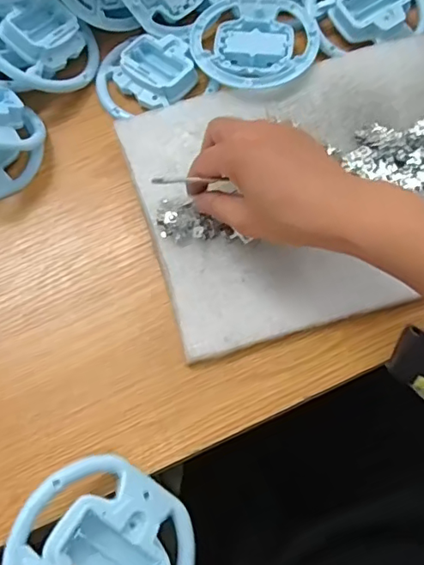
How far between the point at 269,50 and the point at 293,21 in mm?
35

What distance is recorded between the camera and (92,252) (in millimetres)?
387

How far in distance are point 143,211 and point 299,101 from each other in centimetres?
15.4

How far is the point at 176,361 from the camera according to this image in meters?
0.353

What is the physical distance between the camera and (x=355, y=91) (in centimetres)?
42.2

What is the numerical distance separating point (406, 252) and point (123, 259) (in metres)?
0.195

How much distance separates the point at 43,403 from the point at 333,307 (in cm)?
20.0

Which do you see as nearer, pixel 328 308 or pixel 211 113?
pixel 328 308

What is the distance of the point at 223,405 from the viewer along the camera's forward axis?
0.342m

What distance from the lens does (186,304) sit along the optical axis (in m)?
0.359

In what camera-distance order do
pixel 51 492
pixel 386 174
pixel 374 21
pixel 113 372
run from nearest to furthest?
pixel 51 492 < pixel 113 372 < pixel 386 174 < pixel 374 21

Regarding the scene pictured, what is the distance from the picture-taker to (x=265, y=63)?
441 mm

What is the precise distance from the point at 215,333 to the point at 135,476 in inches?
3.89

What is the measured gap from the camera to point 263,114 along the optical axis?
1.367ft

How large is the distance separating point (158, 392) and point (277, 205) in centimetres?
14.4

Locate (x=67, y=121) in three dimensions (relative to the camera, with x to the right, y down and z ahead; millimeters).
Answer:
(-122, -136, 439)

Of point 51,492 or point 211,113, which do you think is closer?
point 51,492

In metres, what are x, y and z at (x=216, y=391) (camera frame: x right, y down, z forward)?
(0.003, 0.069, 0.345)

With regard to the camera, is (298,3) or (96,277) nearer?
(96,277)

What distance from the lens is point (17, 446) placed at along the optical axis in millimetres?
336

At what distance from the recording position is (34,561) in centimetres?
28.7

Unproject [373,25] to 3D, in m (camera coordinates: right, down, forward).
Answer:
(0.132, -0.210, 0.427)

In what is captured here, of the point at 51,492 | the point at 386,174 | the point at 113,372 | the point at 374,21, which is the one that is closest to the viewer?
the point at 51,492
